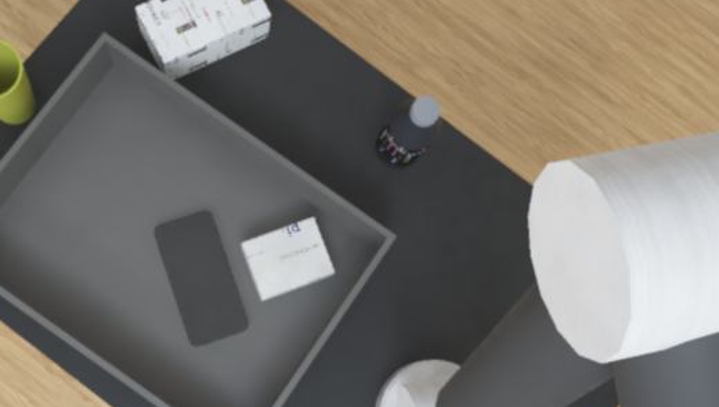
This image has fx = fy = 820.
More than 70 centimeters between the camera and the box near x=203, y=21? yes
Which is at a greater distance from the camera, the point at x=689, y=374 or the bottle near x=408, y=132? the bottle near x=408, y=132
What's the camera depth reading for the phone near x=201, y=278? approximately 93.3 centimeters
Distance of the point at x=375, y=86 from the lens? approximately 103.2 centimeters
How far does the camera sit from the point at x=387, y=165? approximately 100.7 centimeters
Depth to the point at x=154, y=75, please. approximately 91.2 centimeters
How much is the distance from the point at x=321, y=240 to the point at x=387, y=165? approximately 13.3 centimeters
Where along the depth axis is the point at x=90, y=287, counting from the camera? approximately 91.7 centimeters
